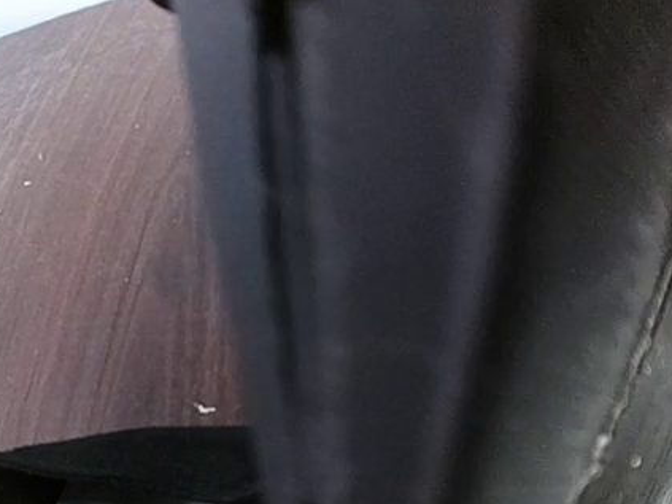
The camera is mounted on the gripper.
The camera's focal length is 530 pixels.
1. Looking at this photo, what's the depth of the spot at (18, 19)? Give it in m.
0.513m.
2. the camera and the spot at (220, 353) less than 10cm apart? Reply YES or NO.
NO.
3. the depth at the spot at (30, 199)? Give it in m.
0.272m.
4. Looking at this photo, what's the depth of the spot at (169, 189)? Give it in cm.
25.6cm.
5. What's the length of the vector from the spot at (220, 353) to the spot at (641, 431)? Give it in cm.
17.5cm.
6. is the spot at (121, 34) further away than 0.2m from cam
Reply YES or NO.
YES.
